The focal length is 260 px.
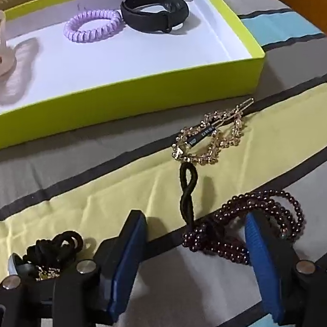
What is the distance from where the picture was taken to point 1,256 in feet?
0.394

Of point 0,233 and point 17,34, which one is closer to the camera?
point 0,233

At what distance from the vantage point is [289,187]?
0.439 feet

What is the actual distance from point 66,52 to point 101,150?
106mm

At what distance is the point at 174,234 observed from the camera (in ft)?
0.412

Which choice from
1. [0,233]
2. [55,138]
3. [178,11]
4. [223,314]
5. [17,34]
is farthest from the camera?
[17,34]

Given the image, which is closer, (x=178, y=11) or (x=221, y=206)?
(x=221, y=206)

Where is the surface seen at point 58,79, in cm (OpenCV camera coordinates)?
(-8.0, -6.1, 17.8)

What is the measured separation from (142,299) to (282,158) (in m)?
0.109

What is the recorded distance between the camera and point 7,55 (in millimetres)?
188

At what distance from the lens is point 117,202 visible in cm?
13.5

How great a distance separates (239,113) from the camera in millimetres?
152

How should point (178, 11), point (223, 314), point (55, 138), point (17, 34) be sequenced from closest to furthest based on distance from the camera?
point (223, 314)
point (55, 138)
point (178, 11)
point (17, 34)

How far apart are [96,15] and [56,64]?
0.071m

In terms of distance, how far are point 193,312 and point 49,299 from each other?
66 mm

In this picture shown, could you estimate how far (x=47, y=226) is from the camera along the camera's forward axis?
129mm

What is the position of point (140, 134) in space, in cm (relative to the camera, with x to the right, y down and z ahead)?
(-1.4, -1.7, 15.4)

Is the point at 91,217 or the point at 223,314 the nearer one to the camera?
the point at 223,314

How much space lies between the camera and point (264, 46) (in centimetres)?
19.5

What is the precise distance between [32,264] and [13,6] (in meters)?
0.886

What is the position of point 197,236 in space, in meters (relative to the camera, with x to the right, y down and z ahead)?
(0.016, 0.035, 0.120)

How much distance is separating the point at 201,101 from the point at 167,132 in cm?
3.0

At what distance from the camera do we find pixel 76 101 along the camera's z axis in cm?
13.4
